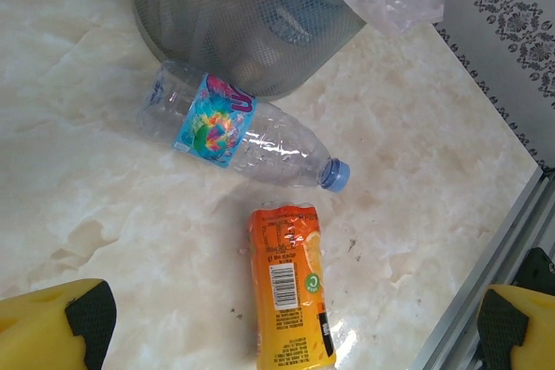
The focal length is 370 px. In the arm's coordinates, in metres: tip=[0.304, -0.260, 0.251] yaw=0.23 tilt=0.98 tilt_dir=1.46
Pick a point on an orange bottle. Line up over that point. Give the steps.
Orange bottle: at (290, 304)
Going straight down, the gripper lands at: (160, 326)
Error right in the picture ≈ 0.084 m
Error up in the picture ≈ 0.015 m
Picture right, in the arm's axes = (cos(yaw), sin(yaw)) = (cos(0.23), sin(0.23)) = (0.974, 0.228)
Picture up, in the arm's axes = (-sin(yaw), cos(yaw)) = (-0.228, 0.974)
Move = error right × picture right + error up × picture up = 0.084 × (0.974, 0.228) + 0.015 × (-0.228, 0.974) = (0.078, 0.034) m
Goal = tip + move = (0.304, -0.260) + (0.078, 0.034) = (0.382, -0.226) m
Length of the move = √(0.078² + 0.034²) = 0.085 m
Lined up already (within 0.02 m)? 0.085 ≥ 0.02, so no
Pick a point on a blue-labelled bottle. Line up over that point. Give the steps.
Blue-labelled bottle: at (234, 130)
Going straight down, the gripper lands at: (160, 326)
Error right in the picture ≈ 0.025 m
Error up in the picture ≈ 0.144 m
Picture right, in the arm's axes = (cos(yaw), sin(yaw)) = (cos(0.23), sin(0.23)) = (0.974, 0.228)
Picture up, in the arm's axes = (-sin(yaw), cos(yaw)) = (-0.228, 0.974)
Move = error right × picture right + error up × picture up = 0.025 × (0.974, 0.228) + 0.144 × (-0.228, 0.974) = (-0.008, 0.146) m
Goal = tip + move = (0.304, -0.260) + (-0.008, 0.146) = (0.296, -0.114) m
Length of the move = √((-0.008)² + 0.146²) = 0.146 m
Lined up already (within 0.02 m)? 0.146 ≥ 0.02, so no
